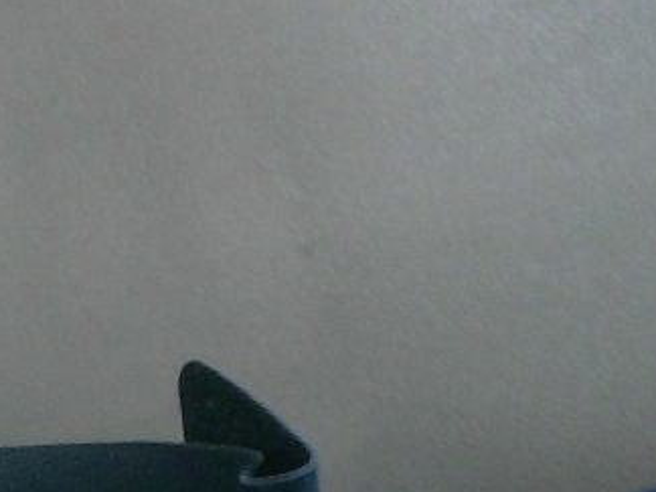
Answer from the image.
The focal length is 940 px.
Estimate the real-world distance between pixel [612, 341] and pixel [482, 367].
~27 millimeters.

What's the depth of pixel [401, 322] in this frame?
~213 millimeters.

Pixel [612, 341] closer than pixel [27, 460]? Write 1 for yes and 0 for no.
0

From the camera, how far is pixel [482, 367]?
~207 millimeters.

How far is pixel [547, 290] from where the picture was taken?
~208 millimeters.

